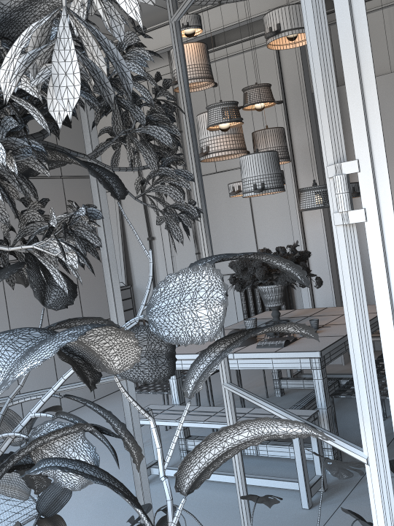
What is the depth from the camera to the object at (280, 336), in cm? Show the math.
Edges: (264, 336), (295, 338)
Actual size parallel to the image plane ≈ 23.0 cm
Size in the image = √((295 - 264)² + (338 - 336)²) = 31 px
Focal length ≈ 650 px
Depth = focal length × actual size / size in the image = 650 × 23.0 / 31 = 482.3 cm
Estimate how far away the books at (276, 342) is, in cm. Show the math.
Edges: (256, 345), (296, 338)
Actual size parallel to the image plane ≈ 28.0 cm
Size in the image = √((296 - 256)² + (345 - 338)²) = 41 px
Depth = focal length × actual size / size in the image = 650 × 28.0 / 41 = 443.9 cm
